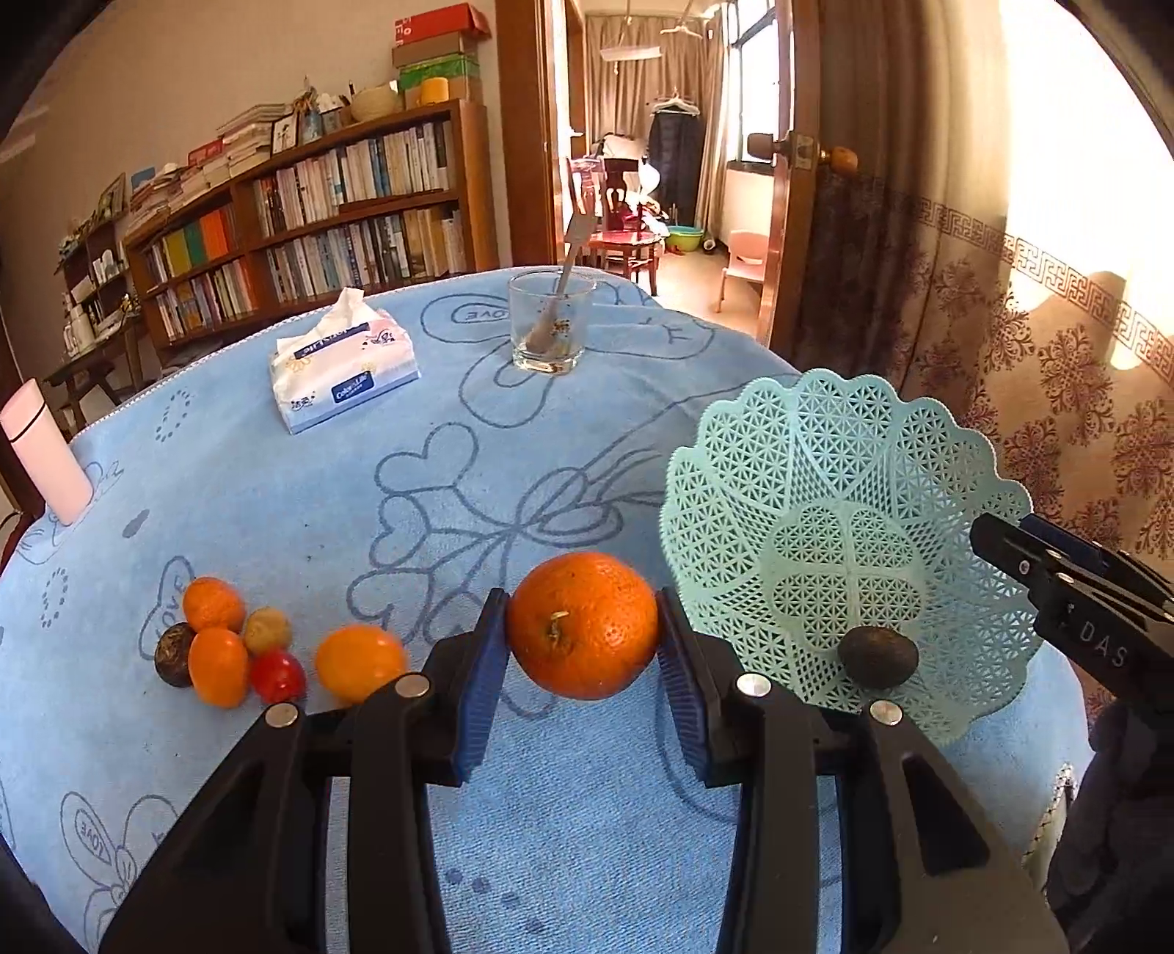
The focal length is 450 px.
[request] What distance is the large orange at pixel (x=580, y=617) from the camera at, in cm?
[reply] 10cm
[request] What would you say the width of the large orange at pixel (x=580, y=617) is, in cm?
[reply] 4cm
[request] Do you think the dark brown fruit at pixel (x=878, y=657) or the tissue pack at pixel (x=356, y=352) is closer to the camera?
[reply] the dark brown fruit
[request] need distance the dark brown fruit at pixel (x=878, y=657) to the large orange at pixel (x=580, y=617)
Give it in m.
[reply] 0.15m
